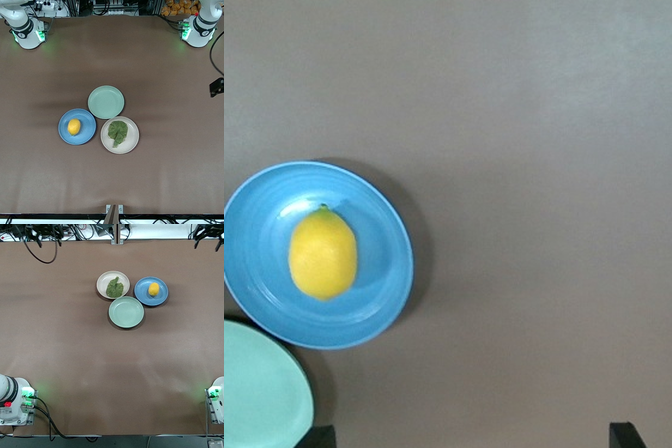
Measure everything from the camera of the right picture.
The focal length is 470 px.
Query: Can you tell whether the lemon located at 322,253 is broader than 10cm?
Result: No
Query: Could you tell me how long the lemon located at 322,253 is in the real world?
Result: 9.1cm
